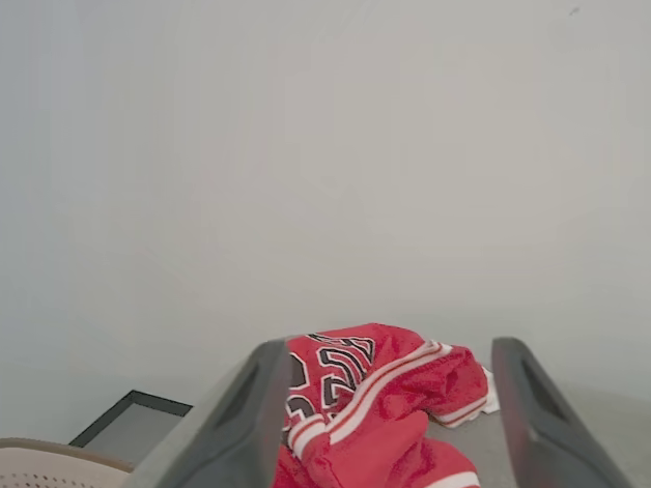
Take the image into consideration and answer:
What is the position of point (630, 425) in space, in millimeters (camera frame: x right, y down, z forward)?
(268, 161, 405)

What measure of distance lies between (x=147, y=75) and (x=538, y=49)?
0.47m

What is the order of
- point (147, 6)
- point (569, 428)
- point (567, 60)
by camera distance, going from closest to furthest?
point (569, 428) → point (567, 60) → point (147, 6)

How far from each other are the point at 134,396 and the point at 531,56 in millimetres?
857

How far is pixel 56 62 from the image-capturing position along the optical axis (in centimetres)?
69.2

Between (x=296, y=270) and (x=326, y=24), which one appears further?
(x=296, y=270)

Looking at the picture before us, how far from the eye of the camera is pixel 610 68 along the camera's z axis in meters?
0.48

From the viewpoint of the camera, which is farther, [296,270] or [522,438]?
[296,270]

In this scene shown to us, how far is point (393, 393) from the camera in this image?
0.39 m

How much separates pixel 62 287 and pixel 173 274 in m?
0.15

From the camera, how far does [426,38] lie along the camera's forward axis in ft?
1.77

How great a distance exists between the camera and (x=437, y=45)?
53.6 cm

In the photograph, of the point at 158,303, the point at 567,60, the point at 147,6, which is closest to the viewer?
the point at 567,60

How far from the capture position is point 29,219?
27.77 inches

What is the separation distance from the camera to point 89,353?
85.1 centimetres

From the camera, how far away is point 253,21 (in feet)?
1.97

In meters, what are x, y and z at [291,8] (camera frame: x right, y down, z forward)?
(-0.036, -0.259, 0.578)

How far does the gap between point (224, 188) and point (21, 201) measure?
0.823 ft

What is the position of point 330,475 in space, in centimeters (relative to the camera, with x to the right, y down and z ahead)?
(0.2, 12.7, 27.3)

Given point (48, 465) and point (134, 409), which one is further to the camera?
point (134, 409)

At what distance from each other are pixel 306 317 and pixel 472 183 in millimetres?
309

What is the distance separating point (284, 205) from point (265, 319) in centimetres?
18.7

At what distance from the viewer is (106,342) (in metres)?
0.88
